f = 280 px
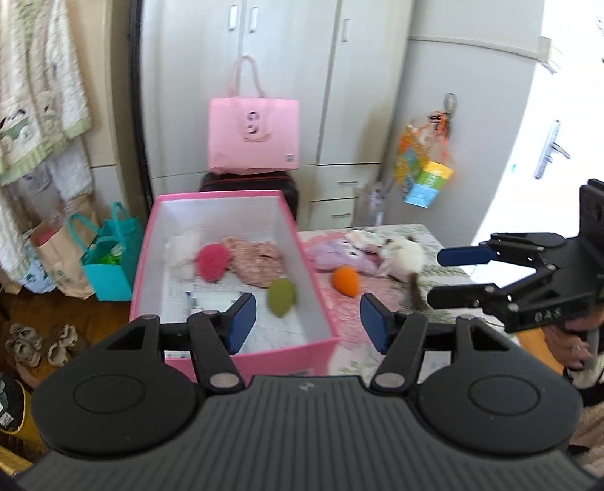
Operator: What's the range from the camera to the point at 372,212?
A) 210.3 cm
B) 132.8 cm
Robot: B)
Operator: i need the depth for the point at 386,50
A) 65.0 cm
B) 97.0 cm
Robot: B)
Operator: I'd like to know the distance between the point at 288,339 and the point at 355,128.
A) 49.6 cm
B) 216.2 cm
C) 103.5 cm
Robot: C)
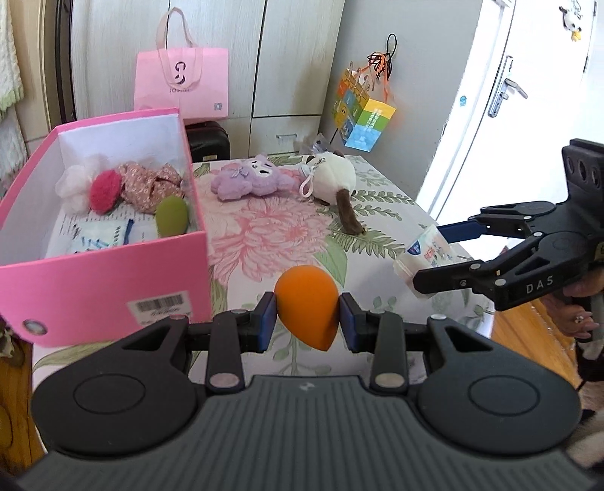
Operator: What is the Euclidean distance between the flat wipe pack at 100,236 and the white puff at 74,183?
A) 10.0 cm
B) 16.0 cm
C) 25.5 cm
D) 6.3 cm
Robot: A)
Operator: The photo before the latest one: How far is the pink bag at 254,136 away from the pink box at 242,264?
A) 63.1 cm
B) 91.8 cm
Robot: A)
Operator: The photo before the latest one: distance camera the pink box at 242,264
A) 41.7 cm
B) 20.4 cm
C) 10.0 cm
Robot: A)
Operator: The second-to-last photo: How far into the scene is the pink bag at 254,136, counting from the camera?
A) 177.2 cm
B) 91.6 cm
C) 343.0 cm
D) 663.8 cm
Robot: B)
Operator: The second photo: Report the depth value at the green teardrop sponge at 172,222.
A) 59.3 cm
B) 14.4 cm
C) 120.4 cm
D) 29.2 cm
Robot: D)
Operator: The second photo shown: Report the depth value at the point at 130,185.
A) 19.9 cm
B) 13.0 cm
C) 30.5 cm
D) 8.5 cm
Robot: C)
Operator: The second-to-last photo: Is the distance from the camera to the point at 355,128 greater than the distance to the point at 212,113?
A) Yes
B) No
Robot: A)
